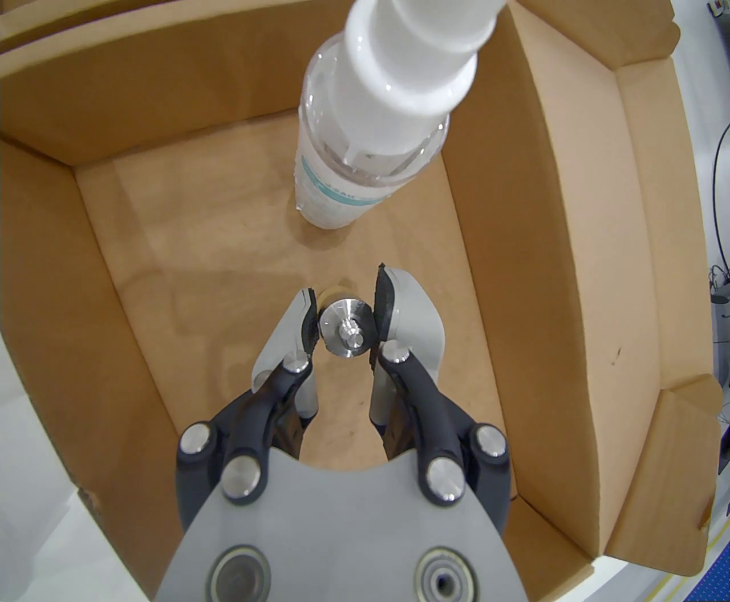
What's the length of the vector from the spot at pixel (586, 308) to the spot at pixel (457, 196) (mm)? Approx. 96 mm.
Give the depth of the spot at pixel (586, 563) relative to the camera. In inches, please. Approx. 5.9 in.
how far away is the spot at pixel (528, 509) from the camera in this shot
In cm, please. Approx. 19.7 cm.
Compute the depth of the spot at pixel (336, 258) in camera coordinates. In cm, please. Approx. 16.5 cm.
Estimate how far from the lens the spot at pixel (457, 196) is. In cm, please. Approx. 17.3 cm.
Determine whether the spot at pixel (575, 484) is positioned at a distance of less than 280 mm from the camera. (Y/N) Y.
